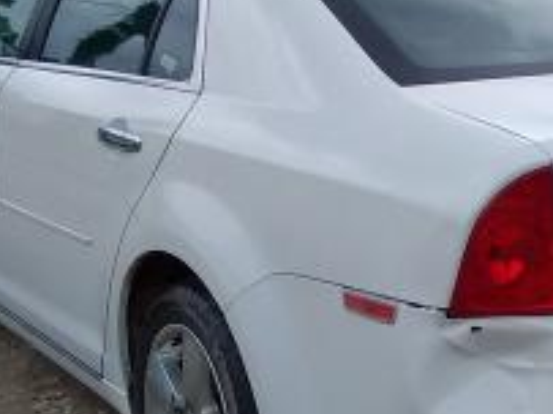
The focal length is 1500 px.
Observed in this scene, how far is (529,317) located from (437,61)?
71 centimetres

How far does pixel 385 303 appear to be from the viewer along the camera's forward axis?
2.75 metres

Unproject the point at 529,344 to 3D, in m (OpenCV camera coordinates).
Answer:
(0.45, 0.25, 2.64)

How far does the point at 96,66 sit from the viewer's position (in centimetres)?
405

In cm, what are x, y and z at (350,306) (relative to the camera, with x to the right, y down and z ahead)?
(14, 19, 283)

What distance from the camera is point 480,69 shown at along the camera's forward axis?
312 centimetres

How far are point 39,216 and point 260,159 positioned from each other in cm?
121

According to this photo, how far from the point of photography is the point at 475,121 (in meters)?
2.79

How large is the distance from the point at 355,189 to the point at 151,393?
102cm

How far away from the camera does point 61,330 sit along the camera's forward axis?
4187 mm

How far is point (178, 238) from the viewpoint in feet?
11.0

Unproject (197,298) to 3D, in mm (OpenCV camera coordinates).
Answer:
(-171, 202, 3359)

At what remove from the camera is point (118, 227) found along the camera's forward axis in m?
3.69

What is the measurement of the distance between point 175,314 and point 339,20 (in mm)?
762

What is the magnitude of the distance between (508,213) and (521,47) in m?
0.76

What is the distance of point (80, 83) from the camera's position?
13.3 feet

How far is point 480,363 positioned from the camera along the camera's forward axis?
2.65 meters
